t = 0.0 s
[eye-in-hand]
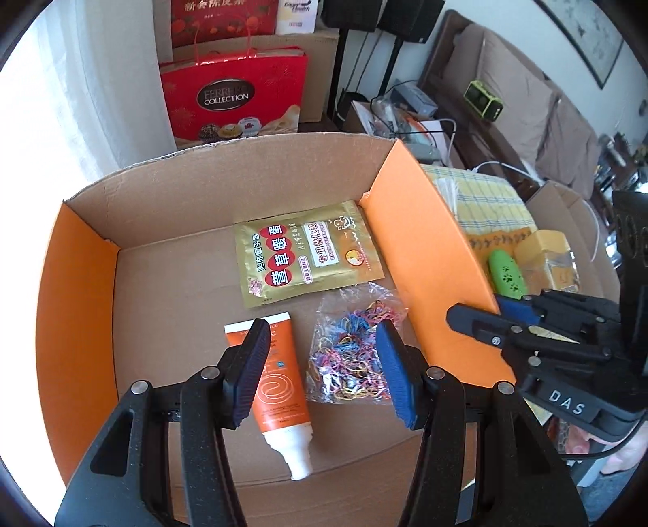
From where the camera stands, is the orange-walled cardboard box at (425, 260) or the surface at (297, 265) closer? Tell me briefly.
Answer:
the orange-walled cardboard box at (425, 260)
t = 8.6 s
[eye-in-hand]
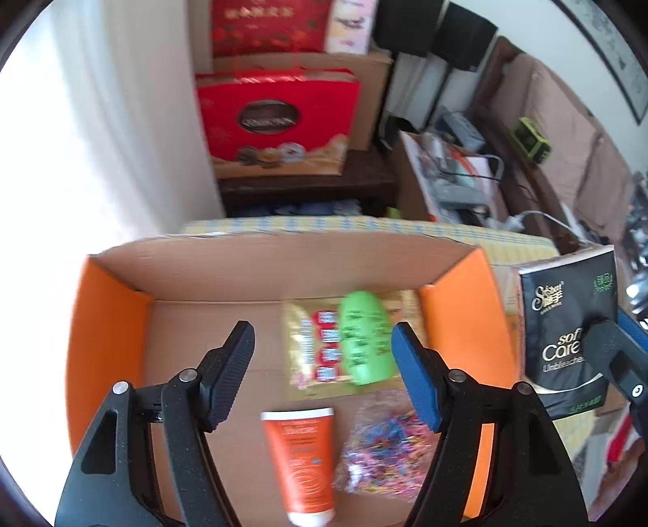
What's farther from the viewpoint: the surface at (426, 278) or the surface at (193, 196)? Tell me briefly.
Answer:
The surface at (193, 196) is the farther one.
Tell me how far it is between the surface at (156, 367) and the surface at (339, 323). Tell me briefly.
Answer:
Estimated: 0.170 metres.
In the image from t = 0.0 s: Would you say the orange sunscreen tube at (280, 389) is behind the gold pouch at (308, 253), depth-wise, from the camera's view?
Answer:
no
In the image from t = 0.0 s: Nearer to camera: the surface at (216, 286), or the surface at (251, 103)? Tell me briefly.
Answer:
That's the surface at (216, 286).
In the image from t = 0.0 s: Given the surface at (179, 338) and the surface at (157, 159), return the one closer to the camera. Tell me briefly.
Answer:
The surface at (157, 159), by the look of it.
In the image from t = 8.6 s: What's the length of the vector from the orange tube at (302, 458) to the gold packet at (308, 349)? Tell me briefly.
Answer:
Somewhere around 0.090 metres.
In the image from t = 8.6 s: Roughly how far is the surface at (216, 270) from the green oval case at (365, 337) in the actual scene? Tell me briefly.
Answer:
The distance is about 0.117 metres.
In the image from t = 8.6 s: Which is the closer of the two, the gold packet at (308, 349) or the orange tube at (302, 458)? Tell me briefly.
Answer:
That would be the orange tube.
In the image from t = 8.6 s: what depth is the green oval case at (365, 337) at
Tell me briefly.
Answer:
0.173 metres or so.
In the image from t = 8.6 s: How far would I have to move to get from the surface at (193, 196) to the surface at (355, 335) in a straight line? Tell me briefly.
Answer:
Roughly 0.346 metres in a straight line.
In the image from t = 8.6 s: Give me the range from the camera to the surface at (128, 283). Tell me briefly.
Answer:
That's 0.167 metres.
